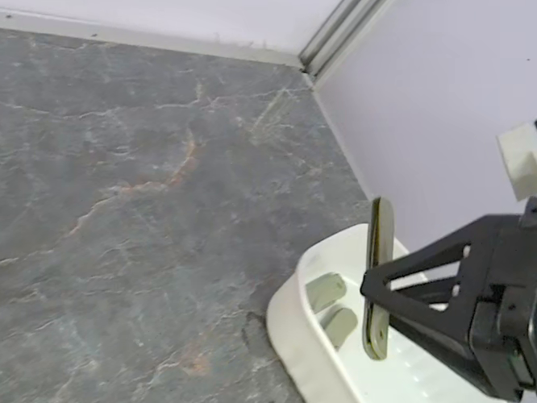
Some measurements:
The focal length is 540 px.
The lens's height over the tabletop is 13.1 in.
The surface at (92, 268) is 0.0 in above the tabletop.
